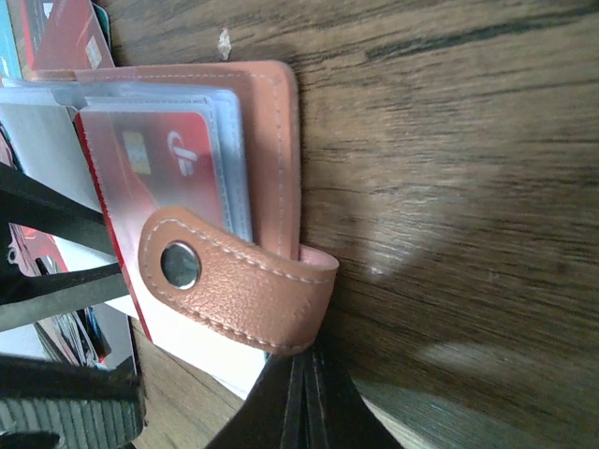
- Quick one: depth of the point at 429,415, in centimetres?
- 7.7 centimetres.
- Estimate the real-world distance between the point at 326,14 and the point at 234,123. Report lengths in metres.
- 0.026 metres.
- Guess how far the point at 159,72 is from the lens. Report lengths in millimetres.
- 92 millimetres.
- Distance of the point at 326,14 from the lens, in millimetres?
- 64 millimetres.
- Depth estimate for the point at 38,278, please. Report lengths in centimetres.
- 13.6 centimetres.
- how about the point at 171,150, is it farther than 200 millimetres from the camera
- No.
